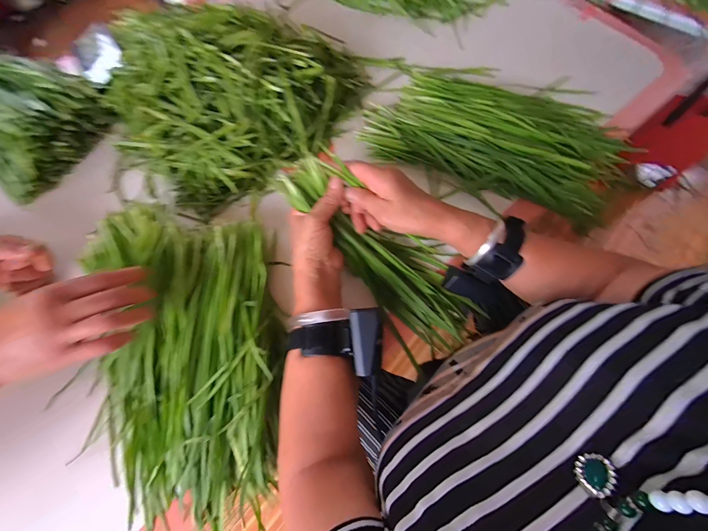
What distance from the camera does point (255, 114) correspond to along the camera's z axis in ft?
1.361

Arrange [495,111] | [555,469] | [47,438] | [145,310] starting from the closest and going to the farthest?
1. [555,469]
2. [145,310]
3. [47,438]
4. [495,111]

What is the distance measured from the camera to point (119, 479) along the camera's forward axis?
12.71 inches

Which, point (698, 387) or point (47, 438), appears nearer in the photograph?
point (698, 387)

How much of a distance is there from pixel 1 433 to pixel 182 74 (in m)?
0.462

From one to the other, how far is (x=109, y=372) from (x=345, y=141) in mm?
439

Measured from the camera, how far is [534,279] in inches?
13.33

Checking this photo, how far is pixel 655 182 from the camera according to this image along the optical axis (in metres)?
1.326

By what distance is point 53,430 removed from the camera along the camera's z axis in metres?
0.346

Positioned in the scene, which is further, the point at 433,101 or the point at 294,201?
the point at 433,101

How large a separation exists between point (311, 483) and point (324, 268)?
0.201 m

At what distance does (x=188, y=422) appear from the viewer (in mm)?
318

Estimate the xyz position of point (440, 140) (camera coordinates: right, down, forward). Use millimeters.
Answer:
(123, -177, 432)

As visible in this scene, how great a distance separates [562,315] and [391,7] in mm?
636

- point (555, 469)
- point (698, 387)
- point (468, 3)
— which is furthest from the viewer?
point (468, 3)

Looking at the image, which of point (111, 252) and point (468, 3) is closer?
point (111, 252)

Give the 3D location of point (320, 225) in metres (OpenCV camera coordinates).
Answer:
(-0.037, -0.044, 0.335)

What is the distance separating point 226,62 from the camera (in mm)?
392

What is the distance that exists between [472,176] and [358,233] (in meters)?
0.194

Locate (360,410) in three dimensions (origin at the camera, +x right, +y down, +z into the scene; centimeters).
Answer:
(1.0, 24.1, 50.7)

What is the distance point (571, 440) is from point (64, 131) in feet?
2.325

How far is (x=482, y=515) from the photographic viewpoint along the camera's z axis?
0.586 feet

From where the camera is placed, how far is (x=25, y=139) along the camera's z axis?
444 mm
